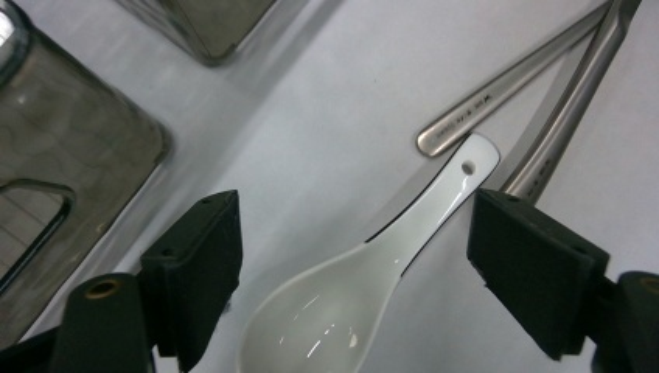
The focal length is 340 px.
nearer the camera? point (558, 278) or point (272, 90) point (558, 278)
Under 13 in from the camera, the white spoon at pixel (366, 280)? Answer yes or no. yes
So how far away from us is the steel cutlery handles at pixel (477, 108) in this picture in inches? 6
